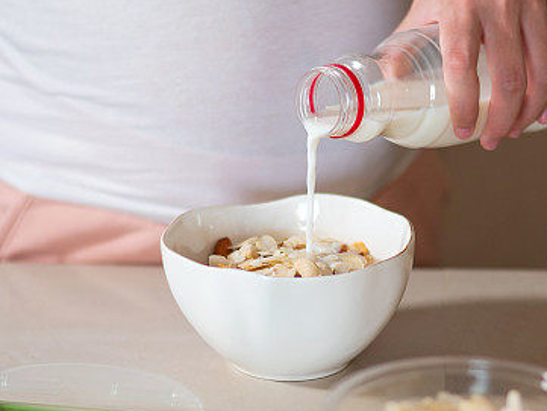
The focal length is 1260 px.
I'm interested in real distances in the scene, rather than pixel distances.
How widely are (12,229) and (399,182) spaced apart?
360 mm

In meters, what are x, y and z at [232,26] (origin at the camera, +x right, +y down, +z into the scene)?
(-0.03, -0.15, 1.07)

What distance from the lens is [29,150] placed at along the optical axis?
3.77 ft

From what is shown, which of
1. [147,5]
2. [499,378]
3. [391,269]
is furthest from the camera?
[147,5]

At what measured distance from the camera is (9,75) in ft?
3.82

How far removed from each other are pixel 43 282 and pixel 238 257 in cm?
24

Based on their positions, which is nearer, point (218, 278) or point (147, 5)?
point (218, 278)

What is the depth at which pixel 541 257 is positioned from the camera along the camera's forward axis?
225 centimetres

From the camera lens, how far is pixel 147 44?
109 centimetres

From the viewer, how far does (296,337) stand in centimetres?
80

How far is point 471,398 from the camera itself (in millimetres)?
674

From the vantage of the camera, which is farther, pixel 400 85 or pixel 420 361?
pixel 400 85

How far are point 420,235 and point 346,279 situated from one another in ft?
1.47

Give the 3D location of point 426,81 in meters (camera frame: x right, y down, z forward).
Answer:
(0.11, -0.09, 0.87)

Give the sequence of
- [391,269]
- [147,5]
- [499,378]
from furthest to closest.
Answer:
[147,5] > [391,269] > [499,378]

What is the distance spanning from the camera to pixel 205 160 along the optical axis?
110 centimetres

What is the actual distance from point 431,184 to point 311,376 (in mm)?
445

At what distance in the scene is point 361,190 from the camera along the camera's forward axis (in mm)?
1151

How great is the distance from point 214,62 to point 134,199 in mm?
144

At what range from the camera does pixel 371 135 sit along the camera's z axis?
0.87 meters

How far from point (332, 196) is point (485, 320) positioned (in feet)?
0.49

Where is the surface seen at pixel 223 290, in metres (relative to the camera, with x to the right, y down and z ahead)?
(-0.03, 0.05, 0.80)

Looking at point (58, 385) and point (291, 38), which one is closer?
point (58, 385)
